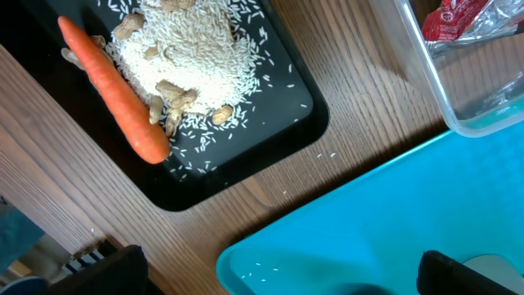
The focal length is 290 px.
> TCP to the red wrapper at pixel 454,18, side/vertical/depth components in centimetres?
11.8 centimetres to the right; 7.3 centimetres up; 14.7 centimetres forward.
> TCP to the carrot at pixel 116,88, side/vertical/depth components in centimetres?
14.1 centimetres to the left; 2.0 centimetres up; 17.1 centimetres forward.
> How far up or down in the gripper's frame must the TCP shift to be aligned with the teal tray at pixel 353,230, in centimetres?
14.7 centimetres down.
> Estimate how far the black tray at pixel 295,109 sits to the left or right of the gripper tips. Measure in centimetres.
1.2 centimetres to the right.
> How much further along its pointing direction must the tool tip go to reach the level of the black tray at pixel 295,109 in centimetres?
19.2 centimetres.
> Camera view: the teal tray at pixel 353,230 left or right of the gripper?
Right.
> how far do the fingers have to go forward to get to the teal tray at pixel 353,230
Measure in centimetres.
19.0 centimetres.
